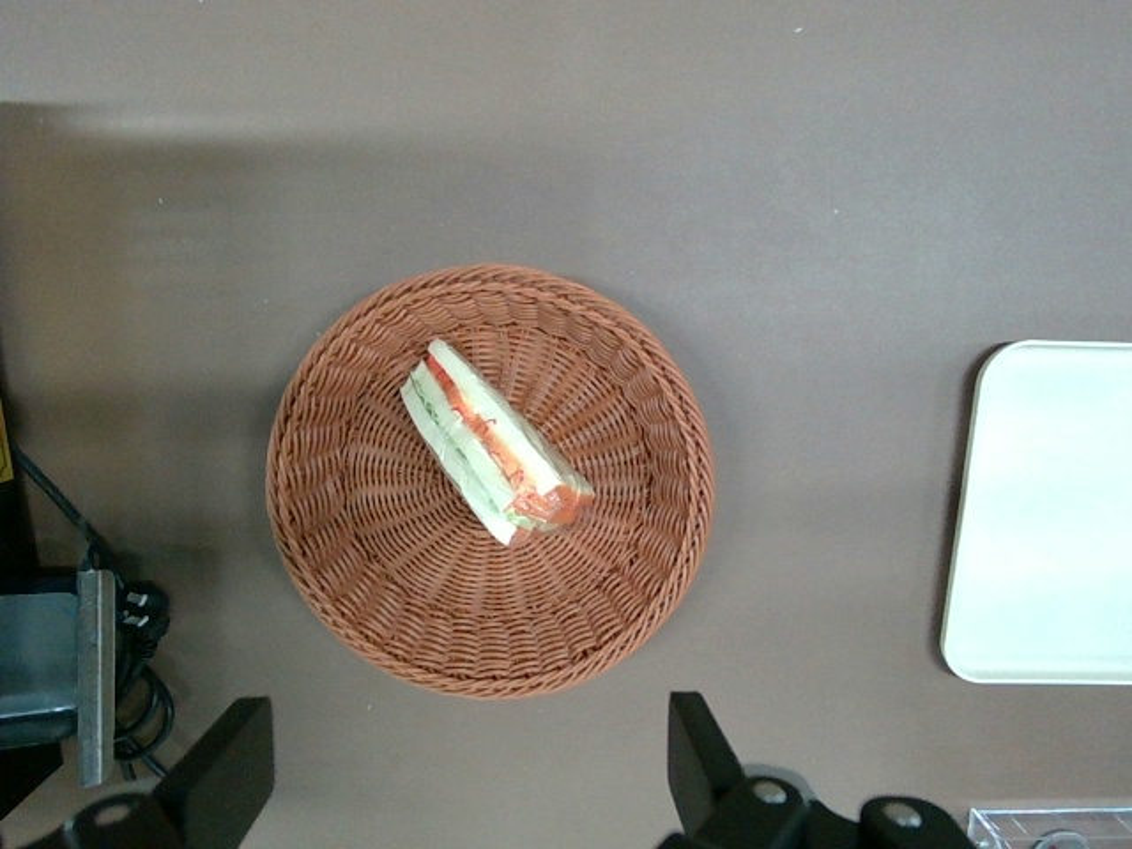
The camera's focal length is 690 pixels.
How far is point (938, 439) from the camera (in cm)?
50.3
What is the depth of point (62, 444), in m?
0.494
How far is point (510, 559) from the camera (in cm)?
49.9
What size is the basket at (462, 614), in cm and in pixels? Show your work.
Real size: about 28.9 cm
Edge pixels: (267, 481), (711, 481)
Size in pixels = 711 - 267 = 444 px
